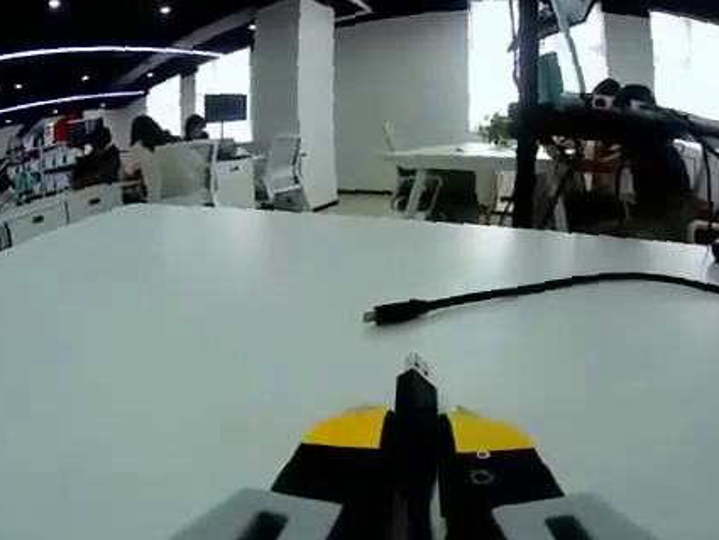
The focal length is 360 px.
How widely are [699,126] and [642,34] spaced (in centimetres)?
448.7

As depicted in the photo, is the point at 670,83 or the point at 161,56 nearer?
the point at 670,83

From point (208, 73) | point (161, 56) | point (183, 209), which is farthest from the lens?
point (208, 73)

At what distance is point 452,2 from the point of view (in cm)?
350.2

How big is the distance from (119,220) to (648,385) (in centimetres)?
77.4

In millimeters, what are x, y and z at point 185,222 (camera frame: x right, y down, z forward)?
(-271, -66, 501)

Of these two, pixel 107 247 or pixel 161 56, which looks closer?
pixel 107 247

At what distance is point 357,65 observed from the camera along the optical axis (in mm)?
4455

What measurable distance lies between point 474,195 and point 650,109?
6.991ft

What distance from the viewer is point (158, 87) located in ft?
18.882

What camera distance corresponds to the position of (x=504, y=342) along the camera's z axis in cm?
17.4

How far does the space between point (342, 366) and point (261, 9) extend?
467.7 centimetres

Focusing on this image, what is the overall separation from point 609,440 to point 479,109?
449.4 cm

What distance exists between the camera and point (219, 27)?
13.647 feet

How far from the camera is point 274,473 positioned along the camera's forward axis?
0.111 metres

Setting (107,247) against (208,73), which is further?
(208,73)

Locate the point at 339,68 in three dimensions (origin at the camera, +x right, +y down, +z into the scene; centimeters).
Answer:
(-37.6, -289.5, 459.8)

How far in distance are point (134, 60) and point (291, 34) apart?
3.578m

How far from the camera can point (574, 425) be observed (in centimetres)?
11.1

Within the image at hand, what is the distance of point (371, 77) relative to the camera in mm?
4417

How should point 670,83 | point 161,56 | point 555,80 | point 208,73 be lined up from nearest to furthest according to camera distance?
point 555,80 < point 670,83 < point 161,56 < point 208,73

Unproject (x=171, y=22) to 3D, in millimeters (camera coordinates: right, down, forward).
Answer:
(-2813, -3298, 3595)

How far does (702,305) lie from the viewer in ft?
0.520
